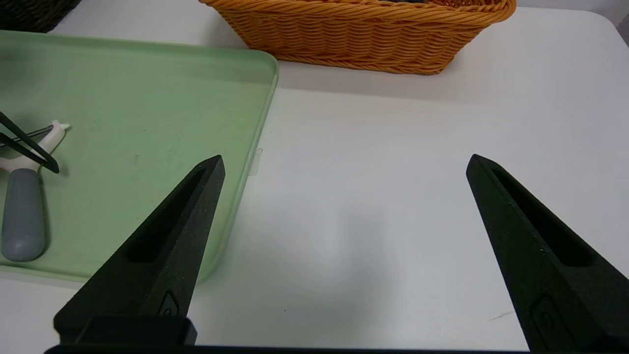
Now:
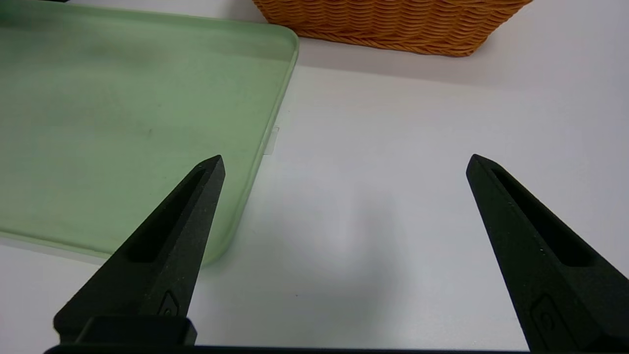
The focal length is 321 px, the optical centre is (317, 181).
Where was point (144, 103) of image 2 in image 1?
[130, 130]
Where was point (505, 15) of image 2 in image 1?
[467, 38]
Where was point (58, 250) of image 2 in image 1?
[48, 279]
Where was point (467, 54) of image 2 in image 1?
[436, 72]
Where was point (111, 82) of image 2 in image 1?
[97, 110]
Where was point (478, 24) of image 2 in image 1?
[444, 46]
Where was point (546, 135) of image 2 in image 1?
[512, 146]
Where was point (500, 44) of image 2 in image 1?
[467, 61]
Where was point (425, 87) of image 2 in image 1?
[399, 105]
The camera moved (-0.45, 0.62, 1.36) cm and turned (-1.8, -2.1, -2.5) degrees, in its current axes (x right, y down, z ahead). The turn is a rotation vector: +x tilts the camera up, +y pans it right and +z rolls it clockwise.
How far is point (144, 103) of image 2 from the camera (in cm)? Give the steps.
In image 1: (130, 130)
Lens distortion: small
With the camera's turn undone = (130, 130) rotated by (1.8, 2.1, 2.5) degrees = (147, 113)
Disparity in y = 113 - 103 = 10 px
Pixels from centre = 113 - 181 = -68 px
Depth = (focal length * move down - pixels from centre * move ahead) / disparity = (321 * 0.62 - (-68) * 1.36) / 10 = (199.02 - (-92.48)) / 10 = 291.5 / 10 = 29.1 cm
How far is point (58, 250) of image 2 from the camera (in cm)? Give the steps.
In image 1: (48, 279)
Lens distortion: small
With the camera's turn undone = (48, 279) rotated by (1.8, 2.1, 2.5) degrees = (66, 254)
Disparity in x = 66 - 58 = 8 px, too small to triangulate
Depth ≈ 22.2 cm
